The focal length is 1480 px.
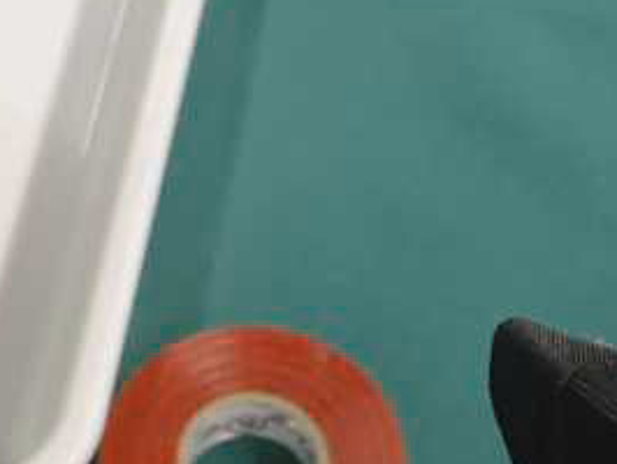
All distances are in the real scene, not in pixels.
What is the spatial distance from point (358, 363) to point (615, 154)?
0.341 feet

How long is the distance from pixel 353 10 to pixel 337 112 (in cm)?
3.9

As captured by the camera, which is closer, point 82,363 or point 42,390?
point 82,363

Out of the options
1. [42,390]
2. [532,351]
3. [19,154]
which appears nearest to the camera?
[532,351]

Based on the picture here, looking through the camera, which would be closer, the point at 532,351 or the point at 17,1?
the point at 532,351

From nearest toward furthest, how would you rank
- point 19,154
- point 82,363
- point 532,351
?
point 532,351 < point 82,363 < point 19,154

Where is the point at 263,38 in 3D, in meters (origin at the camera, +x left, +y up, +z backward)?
(0.014, 0.058, -0.443)

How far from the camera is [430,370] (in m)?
0.39

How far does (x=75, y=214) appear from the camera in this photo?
0.40 metres

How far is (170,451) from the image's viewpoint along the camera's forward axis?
35.1 cm

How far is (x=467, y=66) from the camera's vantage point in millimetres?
444

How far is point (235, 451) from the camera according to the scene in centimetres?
36.9

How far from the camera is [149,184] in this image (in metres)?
0.36

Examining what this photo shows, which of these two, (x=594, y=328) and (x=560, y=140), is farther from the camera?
(x=560, y=140)

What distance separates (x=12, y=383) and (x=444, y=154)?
0.458ft

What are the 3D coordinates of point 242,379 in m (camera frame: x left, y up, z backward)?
(0.016, -0.036, -0.362)

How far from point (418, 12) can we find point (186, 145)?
8.6cm

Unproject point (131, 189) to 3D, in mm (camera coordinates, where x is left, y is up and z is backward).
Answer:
(44, 11, -363)

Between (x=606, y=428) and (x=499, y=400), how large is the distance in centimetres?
3.4

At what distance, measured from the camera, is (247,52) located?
0.44m

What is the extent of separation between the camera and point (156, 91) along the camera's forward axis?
381mm

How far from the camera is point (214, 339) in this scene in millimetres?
367

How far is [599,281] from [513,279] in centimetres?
2.4
